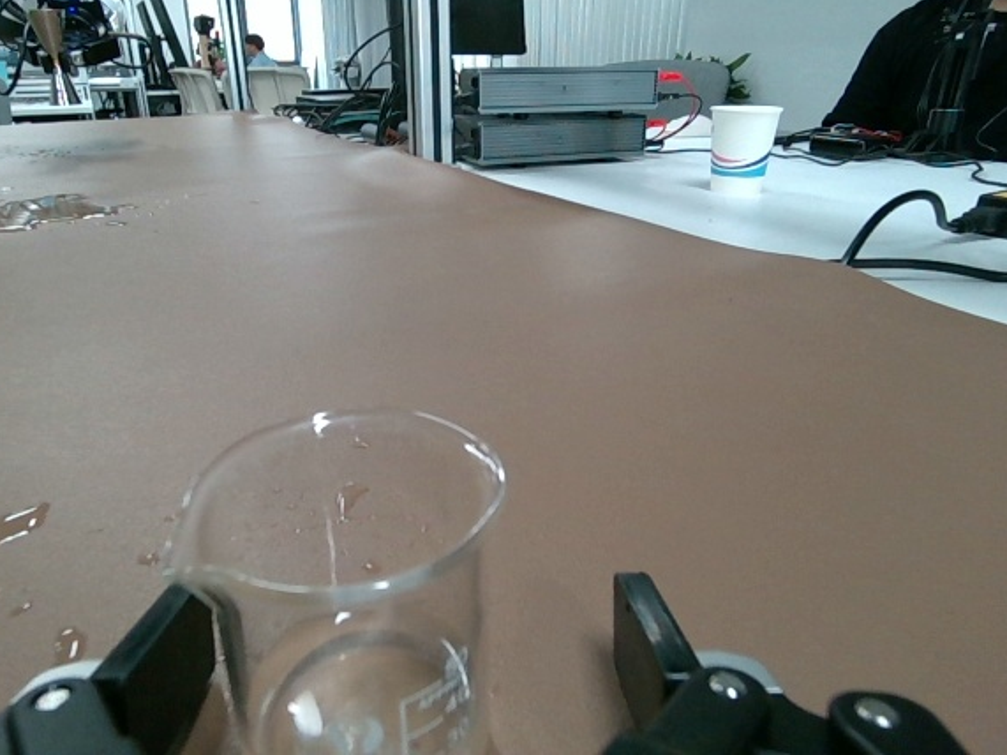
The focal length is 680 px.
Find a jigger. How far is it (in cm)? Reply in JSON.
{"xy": [46, 22], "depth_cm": 77.3}
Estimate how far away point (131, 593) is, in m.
0.172
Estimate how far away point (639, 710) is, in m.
0.129
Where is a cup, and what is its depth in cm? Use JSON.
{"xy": [328, 538], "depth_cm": 18.7}
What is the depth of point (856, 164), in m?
0.878
